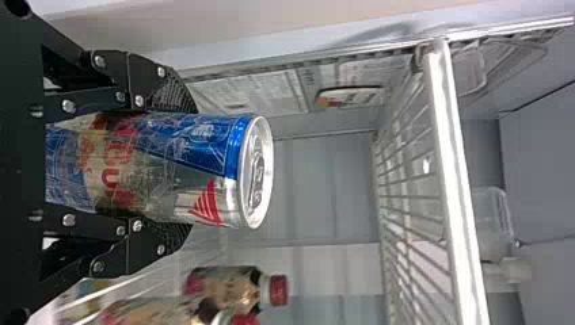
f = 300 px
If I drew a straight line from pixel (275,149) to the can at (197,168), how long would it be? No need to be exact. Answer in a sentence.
From pixel (275,149) to the can at (197,168) it is 420 mm.
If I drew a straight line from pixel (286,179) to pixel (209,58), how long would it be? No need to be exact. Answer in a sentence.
From pixel (286,179) to pixel (209,58) it is 338 mm.
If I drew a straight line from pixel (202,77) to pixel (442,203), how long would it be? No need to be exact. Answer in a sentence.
From pixel (202,77) to pixel (442,203) it is 208 mm.
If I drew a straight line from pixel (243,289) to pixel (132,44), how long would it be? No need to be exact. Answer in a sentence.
From pixel (243,289) to pixel (132,44) it is 285 mm.
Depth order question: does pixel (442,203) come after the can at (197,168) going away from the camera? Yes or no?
Yes.
